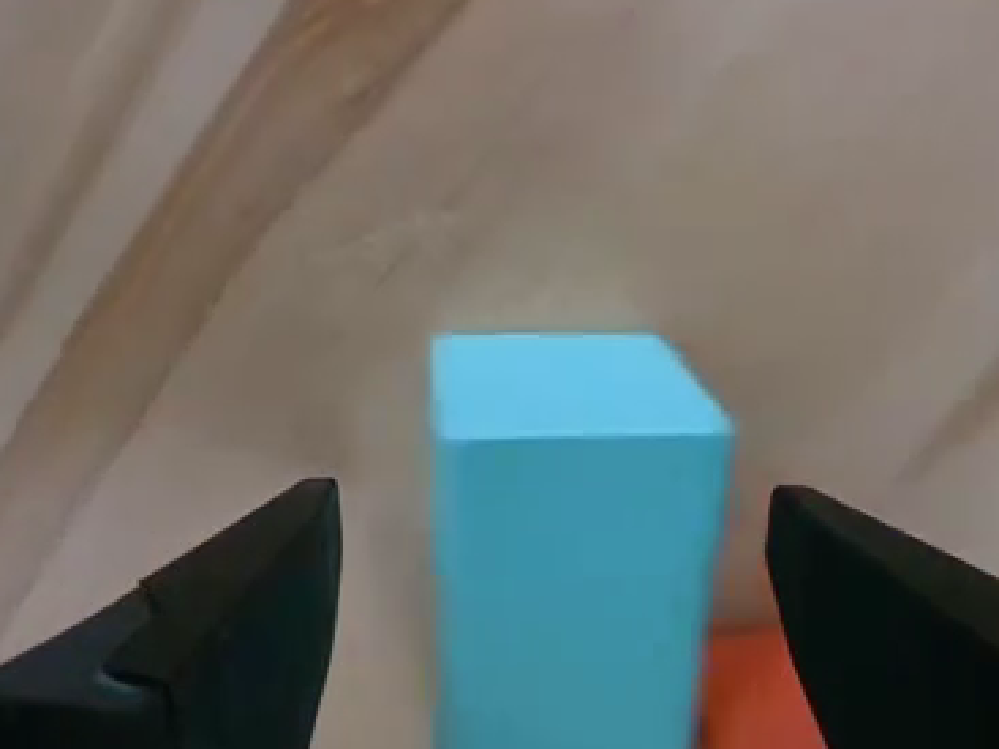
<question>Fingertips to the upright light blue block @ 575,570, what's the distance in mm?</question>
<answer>approx. 21 mm</answer>
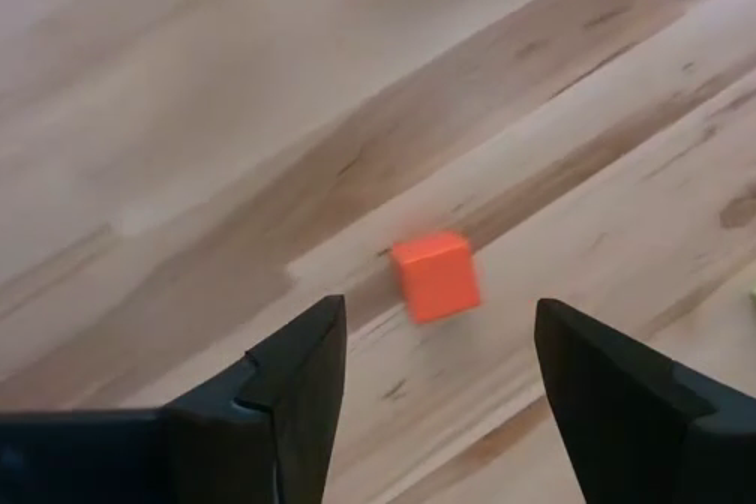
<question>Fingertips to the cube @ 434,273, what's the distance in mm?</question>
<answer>approx. 90 mm</answer>
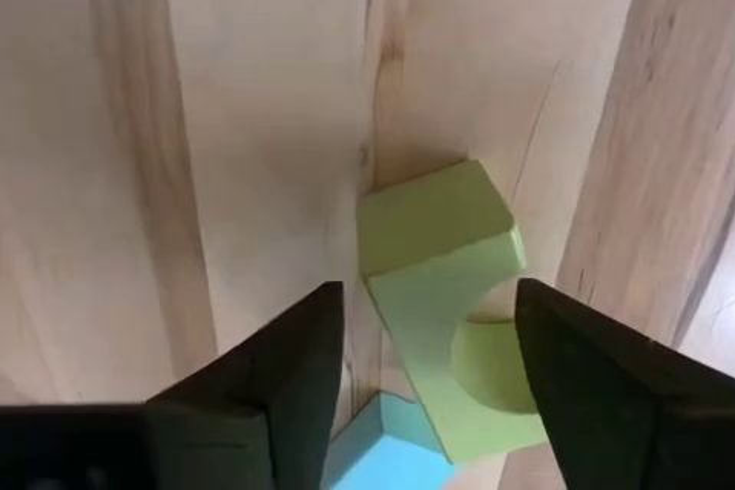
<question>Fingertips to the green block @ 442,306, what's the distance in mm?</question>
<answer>approx. 15 mm</answer>
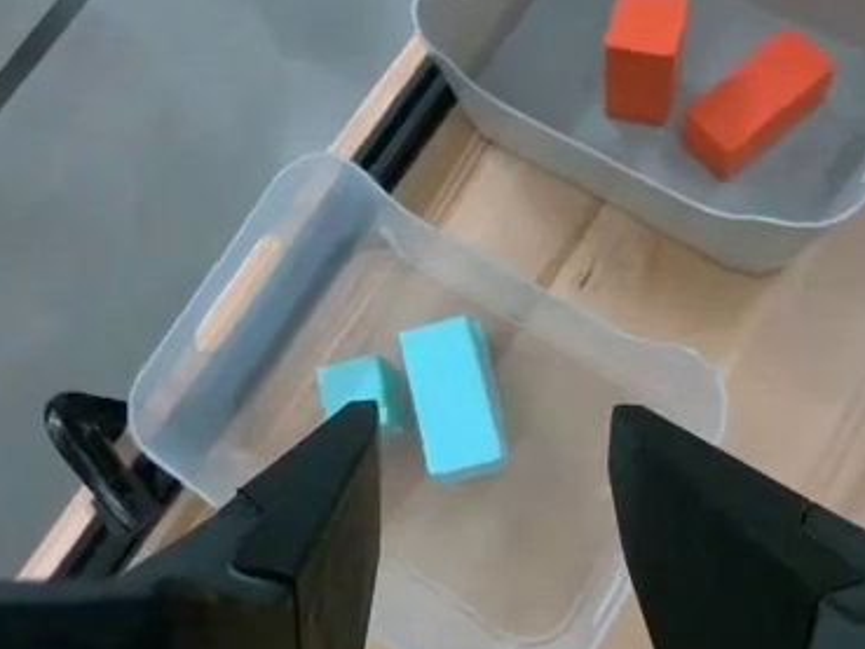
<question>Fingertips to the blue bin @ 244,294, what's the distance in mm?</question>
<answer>approx. 235 mm</answer>
